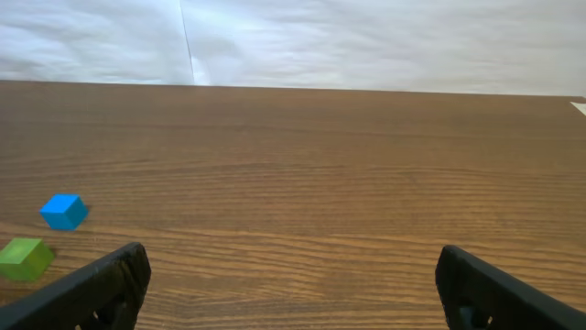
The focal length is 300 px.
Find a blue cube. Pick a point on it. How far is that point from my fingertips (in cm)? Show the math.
Where the fingertips would meet: pixel (292, 260), depth: about 9.9 cm
Blue cube: pixel (64, 211), depth: about 30.1 cm
Forward = object depth - fingertip depth = 30.1 - 9.9 = 20.2 cm
Right of the fingertips: about -23.0 cm
Down from the fingertips: about 1.3 cm
Distance = sqrt(forward^2 + right^2 + down^2) = sqrt(20.2^2 + (-23.0)^2 + 1.3^2) = 30.6 cm
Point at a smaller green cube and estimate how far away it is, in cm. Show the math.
Pixel: (27, 256)
Edge pixels: (27, 238), (27, 280)
Size in pixels = 280 - 238 = 42 px
Physical size: about 3.6 cm
Distance = focal length * physical size / size in pixels = 300 * 3.6 / 42 = 25.7 cm
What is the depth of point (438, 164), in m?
0.413
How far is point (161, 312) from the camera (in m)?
0.246
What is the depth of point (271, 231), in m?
0.317
